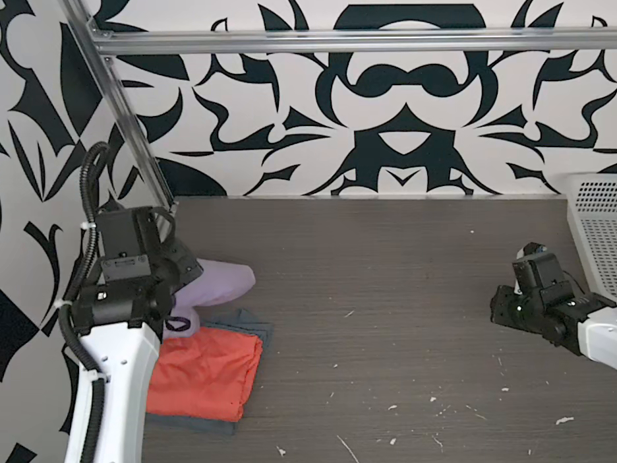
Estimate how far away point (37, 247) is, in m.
0.832
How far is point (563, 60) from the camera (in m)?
1.009
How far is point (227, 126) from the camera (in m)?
1.124
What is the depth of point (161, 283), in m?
0.550
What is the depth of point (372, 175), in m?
1.230
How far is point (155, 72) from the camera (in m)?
1.020
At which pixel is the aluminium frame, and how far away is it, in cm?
(106, 44), 94.4 cm
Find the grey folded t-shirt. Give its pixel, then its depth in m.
(252, 322), 1.006 m
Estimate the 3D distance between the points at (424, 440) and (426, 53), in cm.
73.0
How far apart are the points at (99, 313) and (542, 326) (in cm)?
53.6
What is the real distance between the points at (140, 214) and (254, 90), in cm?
55.9
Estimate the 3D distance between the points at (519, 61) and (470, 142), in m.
0.210
